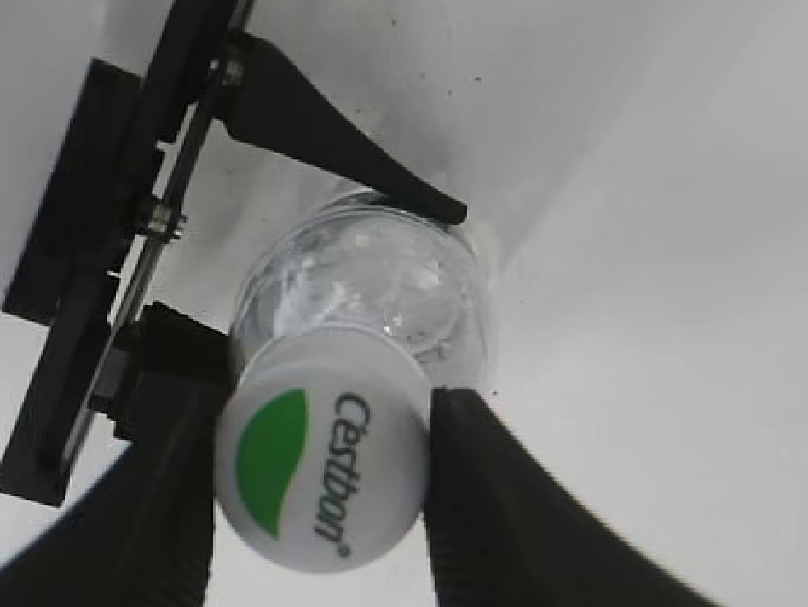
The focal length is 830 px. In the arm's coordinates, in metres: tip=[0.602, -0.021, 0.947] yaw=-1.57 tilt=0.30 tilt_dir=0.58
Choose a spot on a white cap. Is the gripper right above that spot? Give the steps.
White cap: pixel (321, 471)
Where the gripper would land: (325, 453)
Error right in the image ~ 0.001 m
Error up in the image ~ 0.001 m
Image right, in the arm's axes = (cos(yaw), sin(yaw)) = (cos(-1.57), sin(-1.57)) = (0.001, -1.000)
Image up, in the arm's axes = (-sin(yaw), cos(yaw)) = (1.000, 0.001)
Move = error right * image right + error up * image up = 0.001 * (0.001, -1.000) + 0.001 * (1.000, 0.001) = (0.001, -0.001) m
Target = tip + move = (0.602, -0.021) + (0.001, -0.001) = (0.603, -0.022) m
Distance to move = sqrt(0.001**2 + (-0.001)**2) = 0.001 m
Lined up (within 0.02 m)? 0.001 < 0.02, so yes
